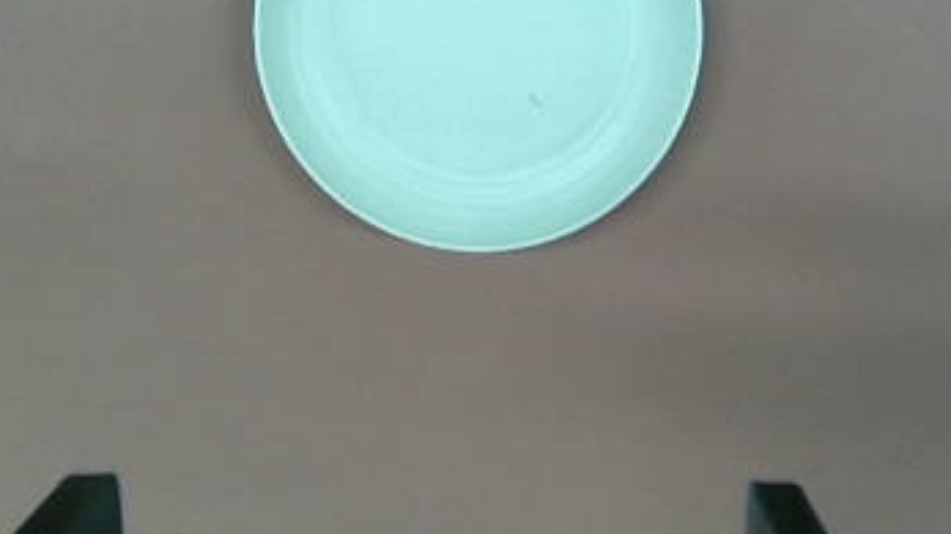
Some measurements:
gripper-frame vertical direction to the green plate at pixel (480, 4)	Up.
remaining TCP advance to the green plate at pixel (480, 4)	15.7 inches.
